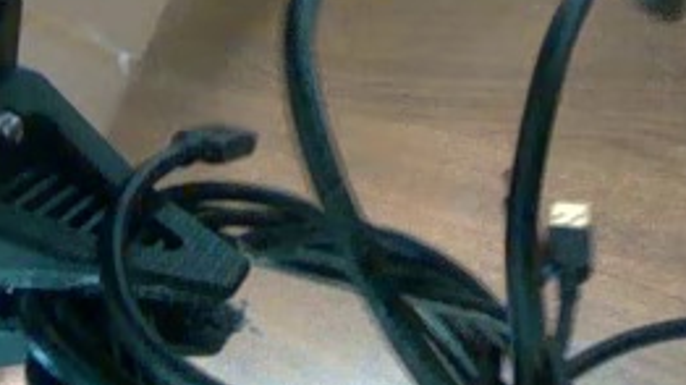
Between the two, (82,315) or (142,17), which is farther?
(142,17)

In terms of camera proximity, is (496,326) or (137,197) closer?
(496,326)

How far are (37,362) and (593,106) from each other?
0.345m

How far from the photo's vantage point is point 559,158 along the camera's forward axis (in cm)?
46.3

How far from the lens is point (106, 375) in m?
0.179

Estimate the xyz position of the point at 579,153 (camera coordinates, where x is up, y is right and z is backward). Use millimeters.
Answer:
(21, 130, -451)

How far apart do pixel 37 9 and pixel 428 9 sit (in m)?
0.522

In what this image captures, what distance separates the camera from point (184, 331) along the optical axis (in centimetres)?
19.4

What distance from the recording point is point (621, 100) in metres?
0.440

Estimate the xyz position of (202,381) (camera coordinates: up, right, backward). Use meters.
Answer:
(-0.035, -0.025, -0.169)

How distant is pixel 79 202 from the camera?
0.673 feet

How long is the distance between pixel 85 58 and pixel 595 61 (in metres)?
0.683

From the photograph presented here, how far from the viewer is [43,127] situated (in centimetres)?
21.2

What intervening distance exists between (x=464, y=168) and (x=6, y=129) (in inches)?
13.83

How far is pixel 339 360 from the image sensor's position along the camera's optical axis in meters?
0.553

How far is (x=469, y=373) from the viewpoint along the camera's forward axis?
17.4 centimetres
